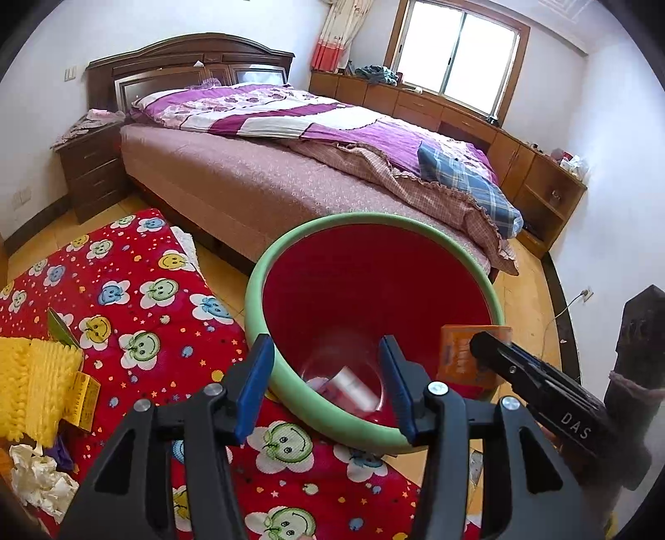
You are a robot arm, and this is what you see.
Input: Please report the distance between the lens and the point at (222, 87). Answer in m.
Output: Roughly 1.34 m.
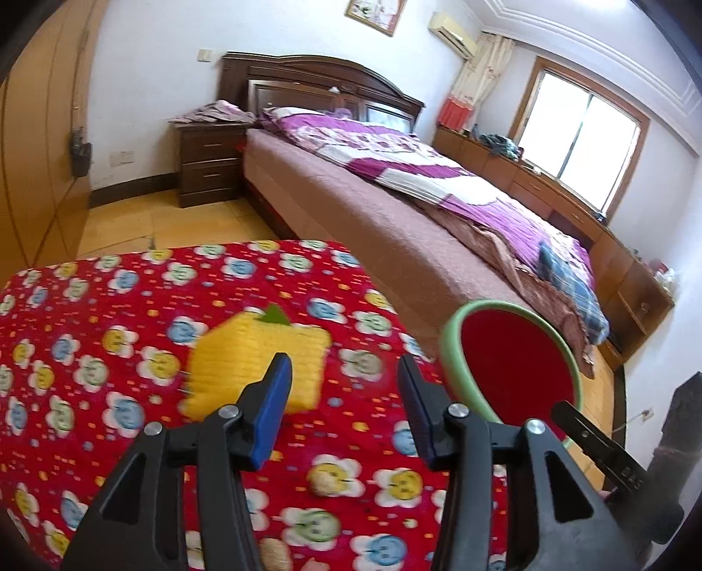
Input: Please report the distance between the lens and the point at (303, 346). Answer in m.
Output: Roughly 0.20 m.
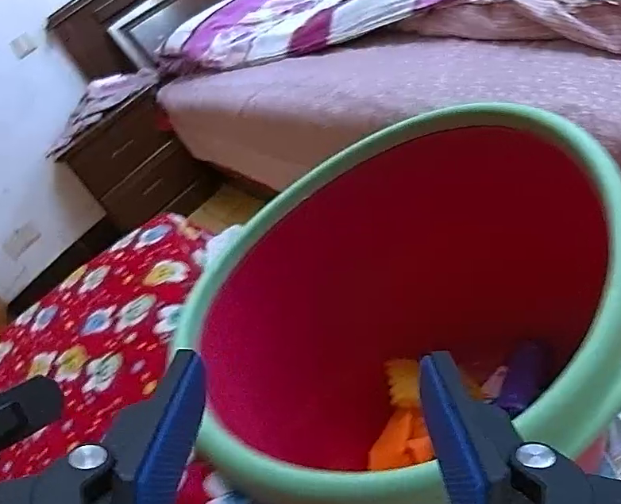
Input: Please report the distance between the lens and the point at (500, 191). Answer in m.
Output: Roughly 0.29 m.
